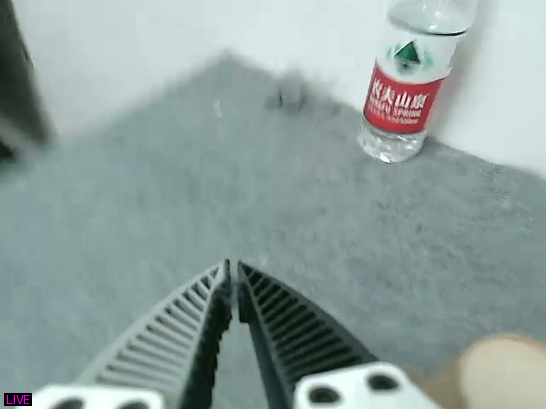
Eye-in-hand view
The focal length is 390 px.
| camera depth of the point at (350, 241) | 0.341 meters. |
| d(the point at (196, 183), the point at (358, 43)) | 0.235 meters. |
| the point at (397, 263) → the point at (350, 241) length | 0.042 meters. |
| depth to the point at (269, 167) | 0.395 meters. |
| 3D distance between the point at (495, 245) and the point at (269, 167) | 0.219 meters. |
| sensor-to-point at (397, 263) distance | 0.328 meters. |
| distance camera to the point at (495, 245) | 0.345 meters. |
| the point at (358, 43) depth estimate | 0.427 meters. |
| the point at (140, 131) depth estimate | 0.418 meters. |
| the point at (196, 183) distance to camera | 0.379 meters. |
